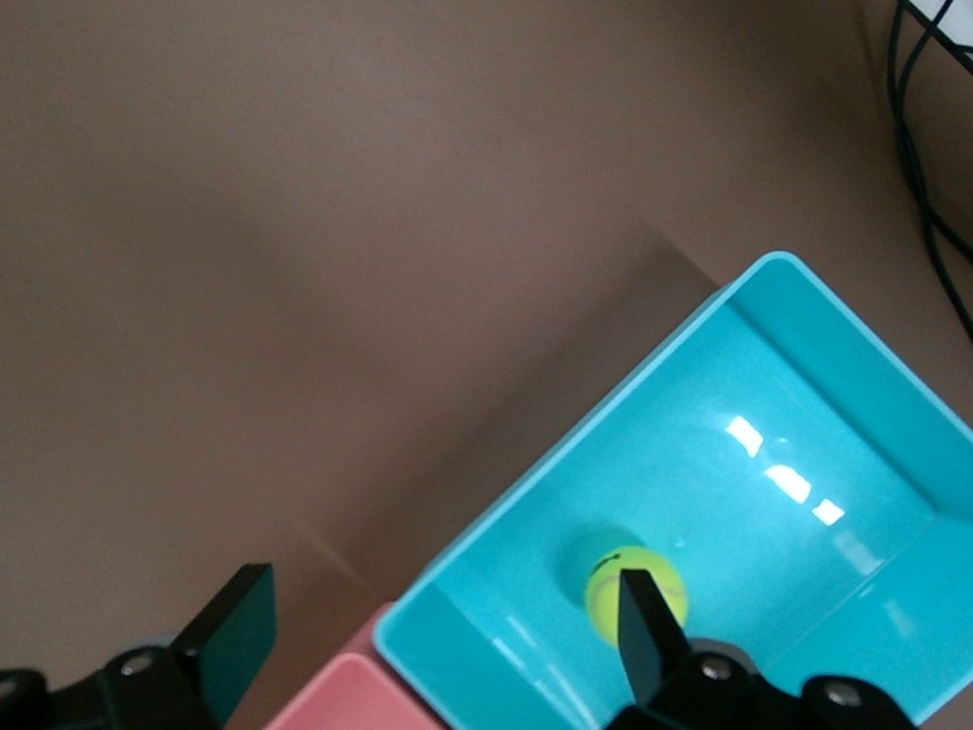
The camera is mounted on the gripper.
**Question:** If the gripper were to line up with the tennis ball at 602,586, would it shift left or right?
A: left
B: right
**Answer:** B

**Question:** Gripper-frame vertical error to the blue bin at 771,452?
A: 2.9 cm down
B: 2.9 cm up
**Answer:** A

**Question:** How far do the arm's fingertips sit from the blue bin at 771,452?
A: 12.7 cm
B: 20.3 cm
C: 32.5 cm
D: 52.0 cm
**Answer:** C

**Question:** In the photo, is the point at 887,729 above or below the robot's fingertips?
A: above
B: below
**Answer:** B

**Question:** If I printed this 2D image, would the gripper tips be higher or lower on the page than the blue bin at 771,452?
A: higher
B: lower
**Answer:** B

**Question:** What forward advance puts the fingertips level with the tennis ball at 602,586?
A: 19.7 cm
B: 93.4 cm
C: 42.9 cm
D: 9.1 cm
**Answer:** A

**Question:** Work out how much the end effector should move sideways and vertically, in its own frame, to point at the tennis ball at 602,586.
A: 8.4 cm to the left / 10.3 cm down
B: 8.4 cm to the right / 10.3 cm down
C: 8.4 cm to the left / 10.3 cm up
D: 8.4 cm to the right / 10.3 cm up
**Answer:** B

